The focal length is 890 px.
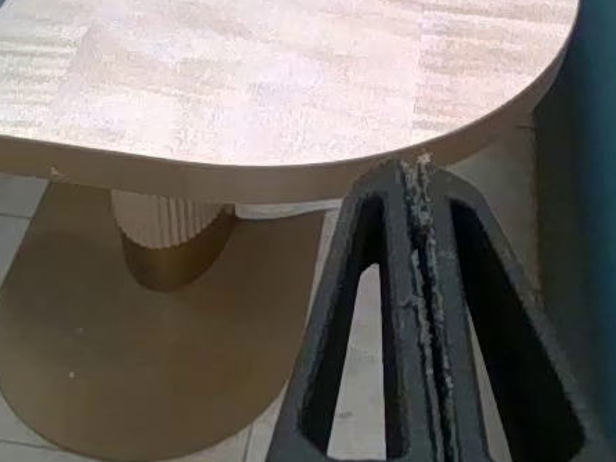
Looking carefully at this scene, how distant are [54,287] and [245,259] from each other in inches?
9.84

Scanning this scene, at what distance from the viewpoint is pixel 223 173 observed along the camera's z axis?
320mm

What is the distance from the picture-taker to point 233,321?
1.157m

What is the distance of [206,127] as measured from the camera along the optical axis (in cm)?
32.8

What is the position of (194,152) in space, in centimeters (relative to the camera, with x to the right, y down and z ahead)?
(-4.1, -2.8, 32.0)

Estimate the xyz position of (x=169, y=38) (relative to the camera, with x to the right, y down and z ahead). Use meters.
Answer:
(-0.056, -0.077, 0.360)

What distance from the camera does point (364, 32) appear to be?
370mm

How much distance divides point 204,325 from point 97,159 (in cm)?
84.4

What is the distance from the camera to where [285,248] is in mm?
1233

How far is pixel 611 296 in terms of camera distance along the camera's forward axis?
714mm

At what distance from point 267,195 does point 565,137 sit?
638mm

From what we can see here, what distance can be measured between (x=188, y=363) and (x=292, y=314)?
149 mm

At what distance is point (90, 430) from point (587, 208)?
0.616m

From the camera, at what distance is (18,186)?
1.305 meters

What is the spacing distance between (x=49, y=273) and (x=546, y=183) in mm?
642

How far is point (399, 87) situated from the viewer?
349mm

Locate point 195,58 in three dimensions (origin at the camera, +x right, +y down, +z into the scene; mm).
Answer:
(-45, -67, 353)

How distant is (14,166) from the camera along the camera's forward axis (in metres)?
0.330
